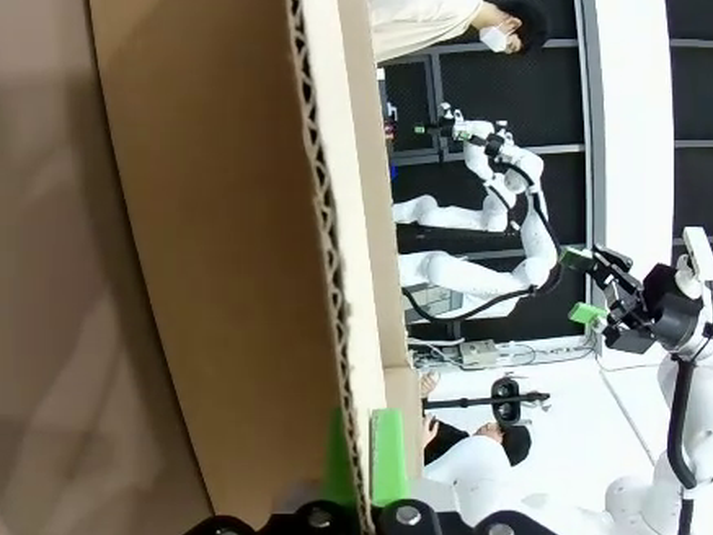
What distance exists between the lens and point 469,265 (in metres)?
2.060

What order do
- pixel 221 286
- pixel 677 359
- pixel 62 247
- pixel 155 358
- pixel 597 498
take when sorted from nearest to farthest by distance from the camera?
pixel 62 247
pixel 221 286
pixel 155 358
pixel 677 359
pixel 597 498

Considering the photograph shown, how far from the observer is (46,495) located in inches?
5.87

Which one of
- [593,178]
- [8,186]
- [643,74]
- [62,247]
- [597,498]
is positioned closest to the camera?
[8,186]

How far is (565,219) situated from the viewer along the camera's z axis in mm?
4674

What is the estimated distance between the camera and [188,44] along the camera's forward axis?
0.178 m

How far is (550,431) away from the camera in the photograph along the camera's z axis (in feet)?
13.874

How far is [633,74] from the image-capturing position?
4015 mm

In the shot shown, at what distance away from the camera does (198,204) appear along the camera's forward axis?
0.197 meters

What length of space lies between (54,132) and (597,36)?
4.561 metres

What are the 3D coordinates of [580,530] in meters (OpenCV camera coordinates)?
(0.395, 0.462, 0.918)

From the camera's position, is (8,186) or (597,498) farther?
(597,498)

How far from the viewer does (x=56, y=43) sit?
174 millimetres

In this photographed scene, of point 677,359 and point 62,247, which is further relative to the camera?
point 677,359

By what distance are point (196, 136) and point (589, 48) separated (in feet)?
15.072

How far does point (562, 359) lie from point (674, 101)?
8.180 ft

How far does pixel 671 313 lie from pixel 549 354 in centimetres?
481.0

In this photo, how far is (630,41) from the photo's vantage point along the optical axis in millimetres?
3928

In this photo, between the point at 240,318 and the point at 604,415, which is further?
the point at 604,415

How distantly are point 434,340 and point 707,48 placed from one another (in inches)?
135.57

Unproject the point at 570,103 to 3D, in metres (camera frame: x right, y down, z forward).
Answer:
(1.688, -1.307, 4.355)

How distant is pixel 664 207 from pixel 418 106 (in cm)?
216.6

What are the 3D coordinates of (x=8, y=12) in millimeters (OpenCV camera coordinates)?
(-106, -79, 147)
